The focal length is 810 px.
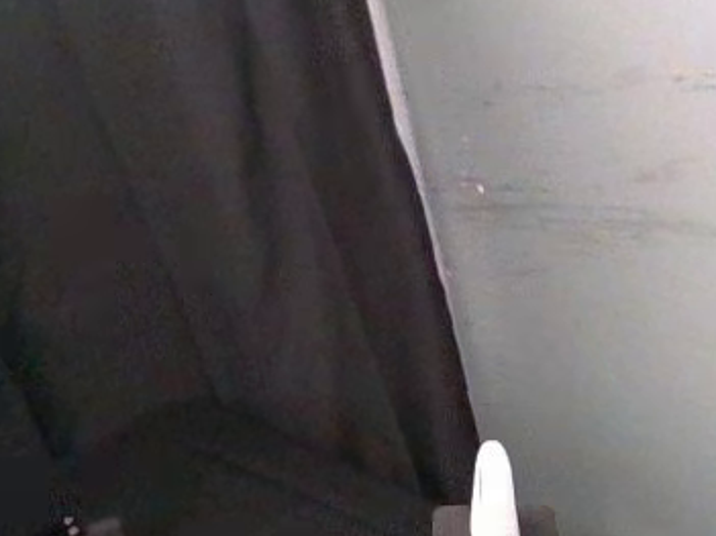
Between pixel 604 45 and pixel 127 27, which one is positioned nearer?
pixel 604 45

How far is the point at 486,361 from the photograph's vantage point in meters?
1.04

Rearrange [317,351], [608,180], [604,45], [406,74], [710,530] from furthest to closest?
[317,351]
[406,74]
[710,530]
[608,180]
[604,45]

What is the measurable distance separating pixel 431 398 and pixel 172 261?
365 millimetres

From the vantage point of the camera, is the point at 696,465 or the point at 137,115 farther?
the point at 137,115

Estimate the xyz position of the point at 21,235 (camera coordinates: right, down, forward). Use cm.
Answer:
(-35.7, -3.6, 89.6)

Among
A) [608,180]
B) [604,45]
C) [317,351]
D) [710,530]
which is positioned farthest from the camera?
[317,351]

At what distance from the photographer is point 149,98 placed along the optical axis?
2.997ft

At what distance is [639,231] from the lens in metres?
0.78

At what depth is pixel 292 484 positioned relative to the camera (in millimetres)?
771

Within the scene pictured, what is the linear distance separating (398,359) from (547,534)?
894 mm

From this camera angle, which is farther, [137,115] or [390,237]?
[390,237]

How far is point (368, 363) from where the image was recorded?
1.05m

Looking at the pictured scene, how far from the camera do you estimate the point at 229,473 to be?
82.1cm

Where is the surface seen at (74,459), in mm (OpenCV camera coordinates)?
(-316, 215, 947)

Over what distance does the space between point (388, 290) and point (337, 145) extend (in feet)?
0.63

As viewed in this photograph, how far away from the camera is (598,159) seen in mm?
782

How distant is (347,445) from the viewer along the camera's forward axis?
108.4 centimetres

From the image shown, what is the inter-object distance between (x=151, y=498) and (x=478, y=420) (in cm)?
45.4

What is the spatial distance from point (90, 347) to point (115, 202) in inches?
6.69

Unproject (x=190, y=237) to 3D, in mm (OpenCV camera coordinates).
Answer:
(-194, -37, 968)

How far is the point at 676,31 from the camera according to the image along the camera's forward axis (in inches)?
26.30

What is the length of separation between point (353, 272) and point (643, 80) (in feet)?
1.45
